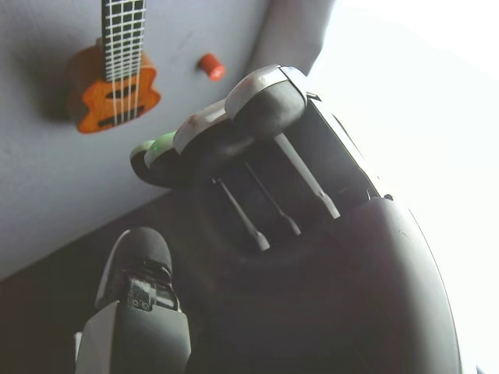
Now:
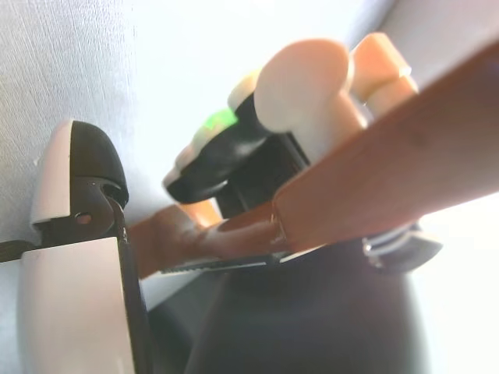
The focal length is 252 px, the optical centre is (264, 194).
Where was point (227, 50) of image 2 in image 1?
out of view
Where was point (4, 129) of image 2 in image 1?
out of view
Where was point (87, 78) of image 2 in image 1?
out of view
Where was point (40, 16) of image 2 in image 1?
out of view
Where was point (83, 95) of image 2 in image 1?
out of view
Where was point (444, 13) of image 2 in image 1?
out of view
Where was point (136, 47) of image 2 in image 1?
out of view
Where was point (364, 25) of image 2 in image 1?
out of view
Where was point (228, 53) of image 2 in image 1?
out of view
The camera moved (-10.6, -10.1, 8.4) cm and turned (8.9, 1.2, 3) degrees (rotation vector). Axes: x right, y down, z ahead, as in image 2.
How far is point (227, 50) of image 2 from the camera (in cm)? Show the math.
Same point in image 1: out of view, so can't triangulate
Estimated depth: about 15.4 cm
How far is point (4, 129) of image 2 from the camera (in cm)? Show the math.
Same point in image 1: out of view, so can't triangulate
Estimated depth: about 10.4 cm
